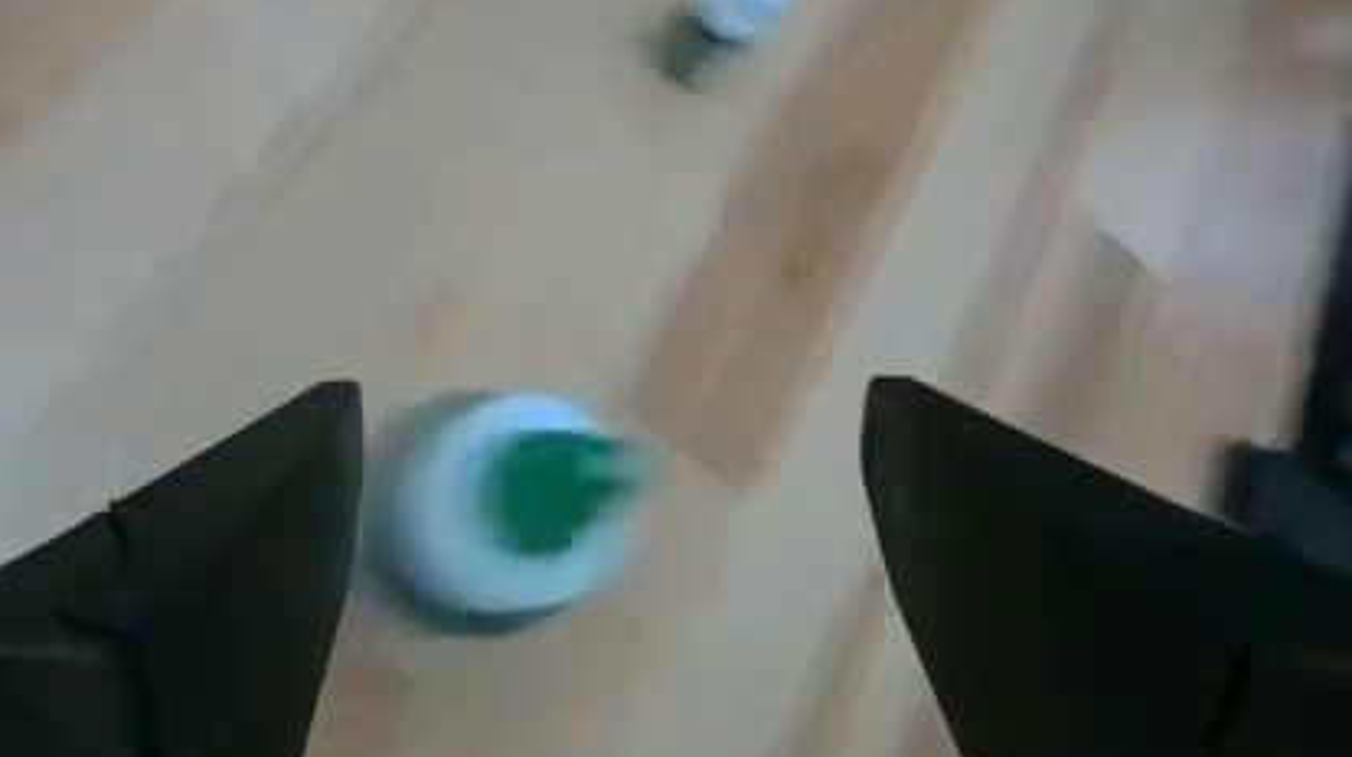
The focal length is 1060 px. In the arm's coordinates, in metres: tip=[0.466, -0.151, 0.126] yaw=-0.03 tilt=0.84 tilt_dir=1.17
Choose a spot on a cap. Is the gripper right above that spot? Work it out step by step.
Cap: pixel (504, 507)
Spot straight below the gripper: (530, 481)
Error right in the image ≈ -0.002 m
Error up in the image ≈ -0.003 m
Image right, in the arm's axes = (cos(yaw), sin(yaw)) = (cos(-0.03), sin(-0.03)) = (1.000, -0.030)
Image up, in the arm's axes = (-sin(yaw), cos(yaw)) = (0.030, 1.000)
Move = error right × image right + error up × image up = -0.002 × (1.000, -0.030) + (-0.003) × (0.030, 1.000) = (-0.002, -0.003) m
New position = tip + move = (0.466, -0.151) + (-0.002, -0.003) = (0.464, -0.154) m
Distance to move = √((-0.002)² + (-0.003)²) = 0.004 m
Lined up (within 0.02 m)? 0.004 < 0.02, so yes
